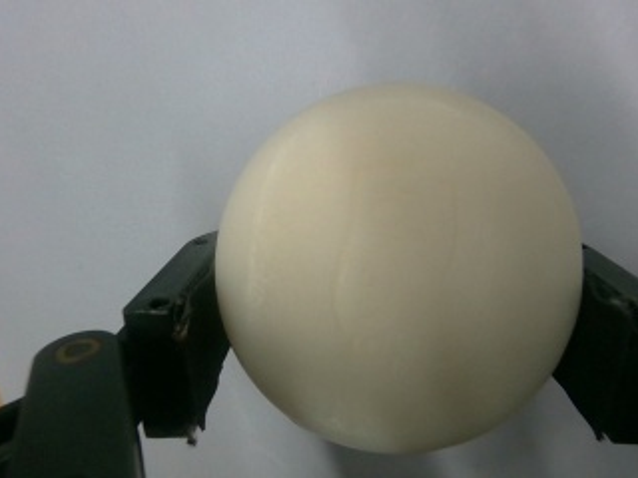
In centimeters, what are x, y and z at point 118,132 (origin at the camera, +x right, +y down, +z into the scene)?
(-5.4, -2.9, 11.9)

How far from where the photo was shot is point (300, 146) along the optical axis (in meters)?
0.06

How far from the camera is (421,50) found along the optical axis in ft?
0.37

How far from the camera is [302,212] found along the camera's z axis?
61 mm

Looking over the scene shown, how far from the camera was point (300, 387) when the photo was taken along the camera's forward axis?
0.06 metres

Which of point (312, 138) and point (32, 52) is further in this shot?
point (32, 52)

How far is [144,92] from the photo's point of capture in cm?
11.8

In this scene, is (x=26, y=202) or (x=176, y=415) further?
(x=26, y=202)

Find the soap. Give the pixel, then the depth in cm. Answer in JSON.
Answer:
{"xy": [399, 269], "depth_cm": 5.8}

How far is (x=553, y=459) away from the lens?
11.2 centimetres

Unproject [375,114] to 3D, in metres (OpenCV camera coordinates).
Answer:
(0.008, -0.018, 0.062)

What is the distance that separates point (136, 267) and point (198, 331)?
2.32 inches

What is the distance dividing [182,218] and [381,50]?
69 millimetres

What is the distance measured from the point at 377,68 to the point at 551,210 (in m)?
0.07

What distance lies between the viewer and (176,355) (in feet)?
0.21

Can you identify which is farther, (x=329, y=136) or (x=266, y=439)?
(x=266, y=439)

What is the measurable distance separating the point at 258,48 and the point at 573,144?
0.284ft

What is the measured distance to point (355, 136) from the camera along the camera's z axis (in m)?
0.06
